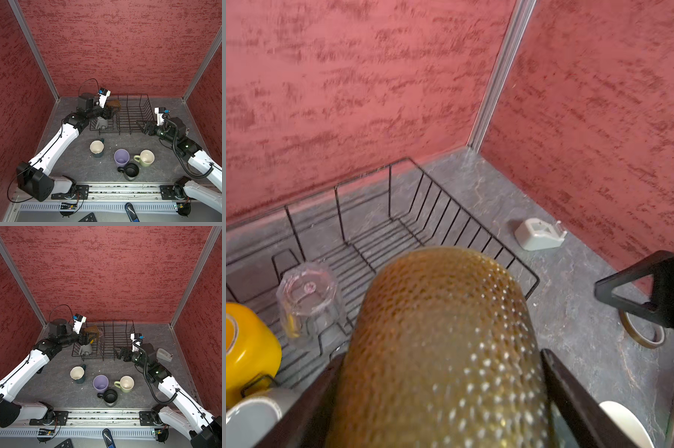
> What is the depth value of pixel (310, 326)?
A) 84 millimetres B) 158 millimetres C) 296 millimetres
C)
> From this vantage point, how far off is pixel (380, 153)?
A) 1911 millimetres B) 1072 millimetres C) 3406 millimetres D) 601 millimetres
D)
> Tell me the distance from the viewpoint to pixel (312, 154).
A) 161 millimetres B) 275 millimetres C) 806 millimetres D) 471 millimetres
D)
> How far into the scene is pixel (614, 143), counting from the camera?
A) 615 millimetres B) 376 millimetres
A)
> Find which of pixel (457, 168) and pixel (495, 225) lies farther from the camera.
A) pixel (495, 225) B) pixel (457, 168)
B)
